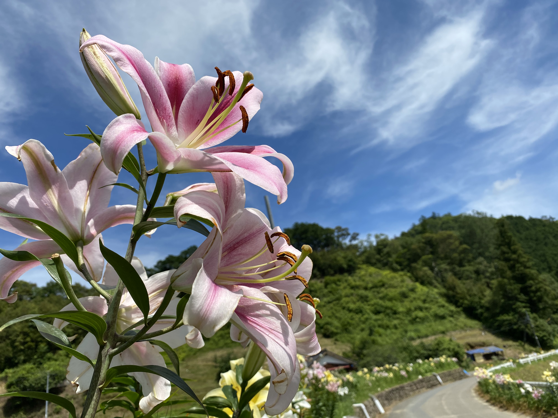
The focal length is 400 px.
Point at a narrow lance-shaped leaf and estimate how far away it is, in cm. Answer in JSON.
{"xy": [154, 371], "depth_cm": 34.6}
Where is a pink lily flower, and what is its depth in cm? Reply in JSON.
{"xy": [190, 120], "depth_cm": 35.8}
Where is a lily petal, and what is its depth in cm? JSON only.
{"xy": [272, 345], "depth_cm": 33.6}
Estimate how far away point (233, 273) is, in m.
0.351
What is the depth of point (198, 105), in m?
0.359
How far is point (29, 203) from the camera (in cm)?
35.3
